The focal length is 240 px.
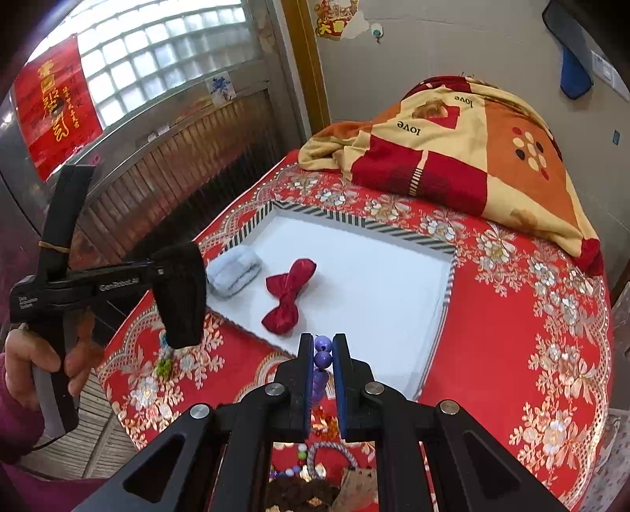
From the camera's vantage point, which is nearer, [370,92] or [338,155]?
[338,155]

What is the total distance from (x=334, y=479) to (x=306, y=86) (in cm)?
97.9

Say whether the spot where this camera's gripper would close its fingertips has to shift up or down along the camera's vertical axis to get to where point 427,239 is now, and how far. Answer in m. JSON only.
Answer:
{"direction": "up", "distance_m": 0.094}

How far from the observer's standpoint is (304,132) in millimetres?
767

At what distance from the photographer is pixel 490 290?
11.56 inches

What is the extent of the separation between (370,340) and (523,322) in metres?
0.24

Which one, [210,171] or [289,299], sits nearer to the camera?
[289,299]

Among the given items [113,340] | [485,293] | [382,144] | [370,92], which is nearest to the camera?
[485,293]

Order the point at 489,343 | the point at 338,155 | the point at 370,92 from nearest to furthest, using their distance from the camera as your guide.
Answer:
the point at 489,343
the point at 338,155
the point at 370,92

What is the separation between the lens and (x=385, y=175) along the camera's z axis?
16.85 inches

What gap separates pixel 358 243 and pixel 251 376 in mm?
253

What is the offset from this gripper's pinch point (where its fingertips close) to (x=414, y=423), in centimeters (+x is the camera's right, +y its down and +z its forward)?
(2.7, 0.6, -7.1)

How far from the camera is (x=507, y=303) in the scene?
275 mm

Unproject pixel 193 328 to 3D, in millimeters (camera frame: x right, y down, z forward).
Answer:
(-122, 49, 214)

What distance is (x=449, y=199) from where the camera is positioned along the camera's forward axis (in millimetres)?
383

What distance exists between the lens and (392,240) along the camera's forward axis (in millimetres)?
363

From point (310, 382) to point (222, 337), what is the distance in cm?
27.0

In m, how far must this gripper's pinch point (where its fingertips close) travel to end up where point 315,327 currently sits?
0.18

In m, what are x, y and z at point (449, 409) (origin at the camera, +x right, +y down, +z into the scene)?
(0.042, 0.042, 0.061)

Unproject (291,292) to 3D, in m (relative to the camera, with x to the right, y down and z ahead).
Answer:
(-0.034, 0.017, 0.317)

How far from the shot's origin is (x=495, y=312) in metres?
0.27

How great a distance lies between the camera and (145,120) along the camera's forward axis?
33.2 cm

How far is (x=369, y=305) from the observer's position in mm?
313

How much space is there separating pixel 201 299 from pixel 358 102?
82.7 cm

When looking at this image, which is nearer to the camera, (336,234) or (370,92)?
(336,234)

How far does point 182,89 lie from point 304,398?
629mm

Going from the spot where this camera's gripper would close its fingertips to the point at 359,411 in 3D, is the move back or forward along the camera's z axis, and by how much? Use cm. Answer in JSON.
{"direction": "back", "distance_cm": 5.8}
